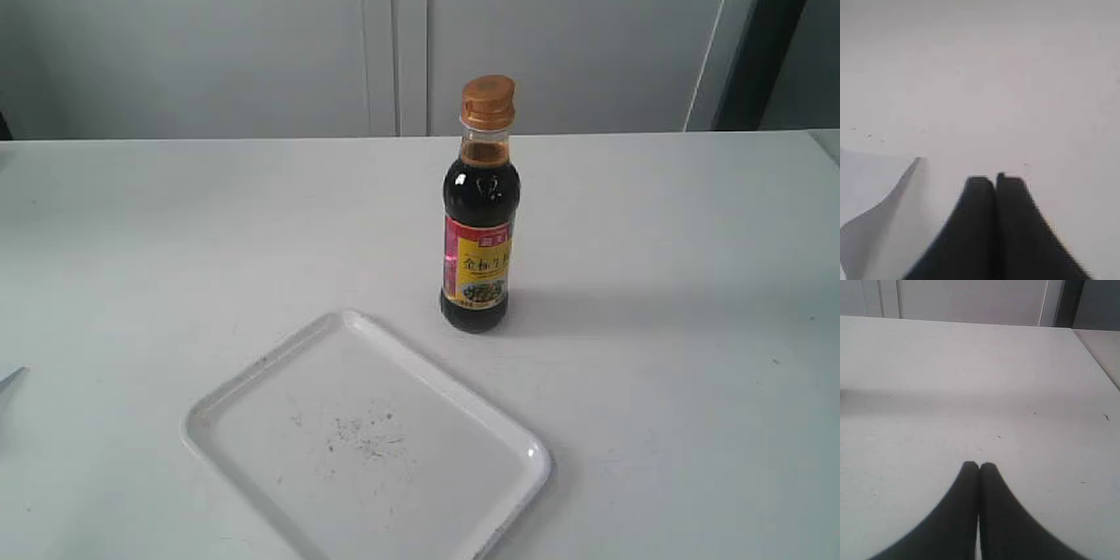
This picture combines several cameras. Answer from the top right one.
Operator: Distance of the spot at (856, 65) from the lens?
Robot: Its depth is about 46.7 centimetres.
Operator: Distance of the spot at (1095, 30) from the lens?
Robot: Its depth is about 48.8 centimetres.
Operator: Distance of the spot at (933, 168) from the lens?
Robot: Its depth is about 36.4 centimetres.
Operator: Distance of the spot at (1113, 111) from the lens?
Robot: Its depth is about 39.6 centimetres.
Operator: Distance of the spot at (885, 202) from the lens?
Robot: Its depth is about 33.7 centimetres.
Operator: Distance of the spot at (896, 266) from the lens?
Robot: Its depth is about 30.9 centimetres.
